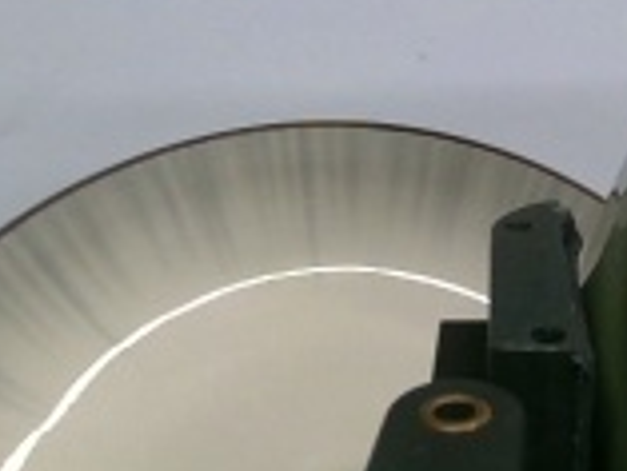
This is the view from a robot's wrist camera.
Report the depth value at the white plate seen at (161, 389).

0.194 m.

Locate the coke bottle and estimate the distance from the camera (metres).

I'd need a view that shows the coke bottle, and this one doesn't.

